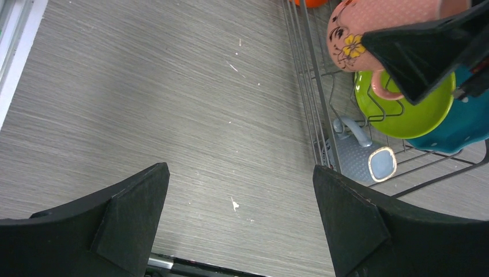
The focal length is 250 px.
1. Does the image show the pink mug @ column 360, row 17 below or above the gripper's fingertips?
above
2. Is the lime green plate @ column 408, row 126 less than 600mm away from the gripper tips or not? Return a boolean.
true
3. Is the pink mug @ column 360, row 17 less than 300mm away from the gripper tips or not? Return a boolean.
true
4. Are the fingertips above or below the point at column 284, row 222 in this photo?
above
